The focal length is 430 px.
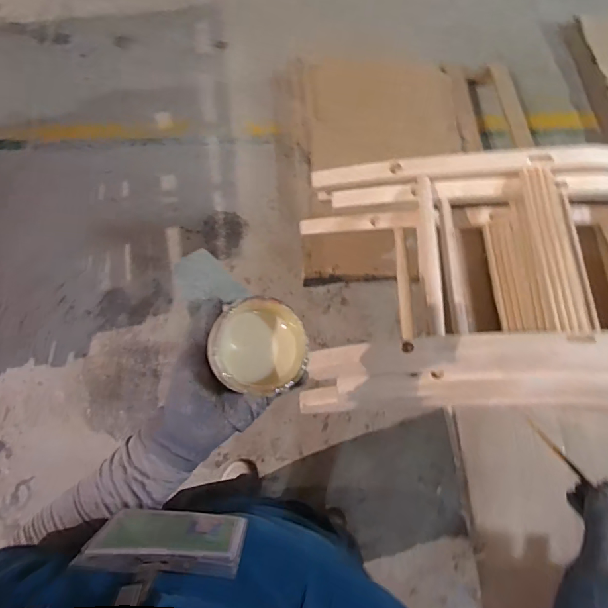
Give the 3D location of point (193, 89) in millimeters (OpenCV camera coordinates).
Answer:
(-510, -985, 1982)

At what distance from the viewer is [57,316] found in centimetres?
154.5

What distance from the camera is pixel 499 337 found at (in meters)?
0.618

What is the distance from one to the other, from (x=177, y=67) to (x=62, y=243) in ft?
3.350

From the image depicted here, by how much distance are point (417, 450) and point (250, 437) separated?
0.564m

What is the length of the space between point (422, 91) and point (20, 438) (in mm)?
2006

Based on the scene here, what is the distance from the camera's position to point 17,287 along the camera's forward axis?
1555 millimetres

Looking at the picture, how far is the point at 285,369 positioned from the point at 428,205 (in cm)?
48.0

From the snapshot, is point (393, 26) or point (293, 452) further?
point (393, 26)

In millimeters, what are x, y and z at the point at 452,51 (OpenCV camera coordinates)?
(717, -1218, 2079)

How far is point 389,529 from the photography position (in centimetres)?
137.9

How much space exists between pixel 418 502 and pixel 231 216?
1.229 m

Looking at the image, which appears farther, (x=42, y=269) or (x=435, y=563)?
(x=42, y=269)

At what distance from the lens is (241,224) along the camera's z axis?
1700 mm

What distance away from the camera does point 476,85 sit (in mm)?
2040

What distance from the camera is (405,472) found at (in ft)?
4.675

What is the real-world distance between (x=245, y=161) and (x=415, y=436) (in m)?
1.254

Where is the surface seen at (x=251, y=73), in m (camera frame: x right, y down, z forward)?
(-0.237, -1.035, 1.939)

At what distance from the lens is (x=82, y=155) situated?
5.920ft

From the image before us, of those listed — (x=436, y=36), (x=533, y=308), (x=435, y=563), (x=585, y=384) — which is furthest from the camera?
(x=436, y=36)

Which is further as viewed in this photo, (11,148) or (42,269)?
(11,148)

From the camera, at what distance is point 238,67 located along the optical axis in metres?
1.992

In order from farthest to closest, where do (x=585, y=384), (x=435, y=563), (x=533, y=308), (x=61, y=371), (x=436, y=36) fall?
(x=436, y=36) > (x=61, y=371) > (x=435, y=563) > (x=533, y=308) > (x=585, y=384)
